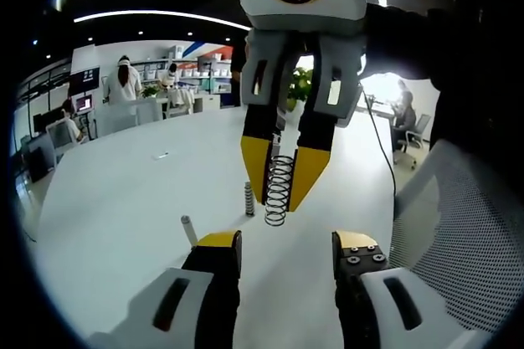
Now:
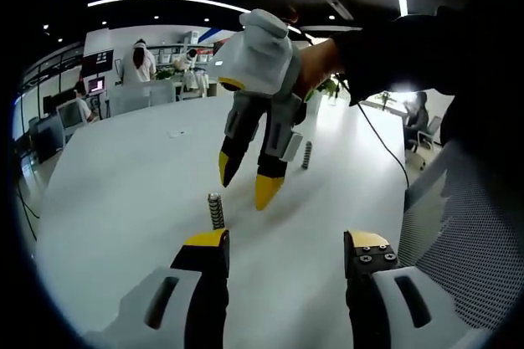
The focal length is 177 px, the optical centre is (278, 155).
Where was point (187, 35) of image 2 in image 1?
[172, 50]
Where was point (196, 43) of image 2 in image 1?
[180, 57]
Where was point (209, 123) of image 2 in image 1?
[195, 140]
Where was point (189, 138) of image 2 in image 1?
[176, 157]
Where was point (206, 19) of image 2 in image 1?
[189, 33]
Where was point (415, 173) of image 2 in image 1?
[406, 173]
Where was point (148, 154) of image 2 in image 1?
[136, 175]
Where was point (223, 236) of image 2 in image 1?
on the gripper
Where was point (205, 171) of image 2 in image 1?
[192, 191]
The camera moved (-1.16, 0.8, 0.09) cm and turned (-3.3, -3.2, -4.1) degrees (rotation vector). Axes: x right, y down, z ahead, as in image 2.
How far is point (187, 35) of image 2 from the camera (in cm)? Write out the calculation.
In image 1: (172, 50)
Lens distortion: too large to triangulate
Depth ≈ 343.3 cm
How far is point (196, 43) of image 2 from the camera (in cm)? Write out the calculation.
In image 1: (180, 57)
Lens distortion: too large to triangulate
Depth ≈ 367.5 cm
